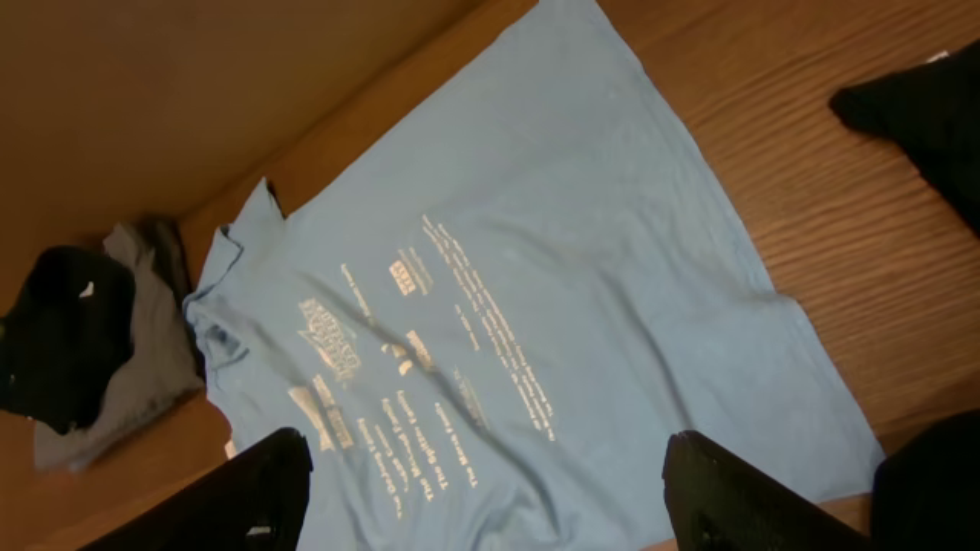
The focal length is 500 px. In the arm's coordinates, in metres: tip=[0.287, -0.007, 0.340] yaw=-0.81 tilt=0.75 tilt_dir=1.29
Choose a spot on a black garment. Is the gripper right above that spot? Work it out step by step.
Black garment: pixel (913, 107)
Spot straight below the gripper: (669, 393)
Gap right in the image: about 0.180 m
Gap up in the image: about 0.199 m
Image right, in the arm's axes = (cos(yaw), sin(yaw)) = (cos(-0.81), sin(-0.81)) = (0.689, -0.724)
Image up, in the arm's axes = (-sin(yaw), cos(yaw)) = (0.724, 0.689)
Move = gap right * image right + gap up * image up = 0.180 * (0.689, -0.724) + 0.199 * (0.724, 0.689) = (0.268, 0.007) m
New position = tip + move = (0.287, -0.007) + (0.268, 0.007) = (0.555, 0.000) m
Length of the move = sqrt(0.268^2 + 0.007^2) = 0.268 m
Lined up (within 0.02 m)? 0.268 >= 0.02, so no
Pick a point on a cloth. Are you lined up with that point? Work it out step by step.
Cloth: pixel (506, 312)
Spot straight below the gripper: (669, 393)
Gap right in the image: about -0.147 m
Gap up in the image: about 0.073 m
Image right, in the arm's axes = (cos(yaw), sin(yaw)) = (cos(-0.81), sin(-0.81)) = (0.689, -0.724)
Image up, in the arm's axes = (-sin(yaw), cos(yaw)) = (0.724, 0.689)
Move = gap right * image right + gap up * image up = -0.147 * (0.689, -0.724) + 0.073 * (0.724, 0.689) = (-0.048, 0.157) m
New position = tip + move = (0.287, -0.007) + (-0.048, 0.157) = (0.239, 0.150) m
Length of the move = sqrt((-0.048)^2 + 0.157^2) = 0.164 m
Lined up (within 0.02 m)? 0.164 >= 0.02, so no
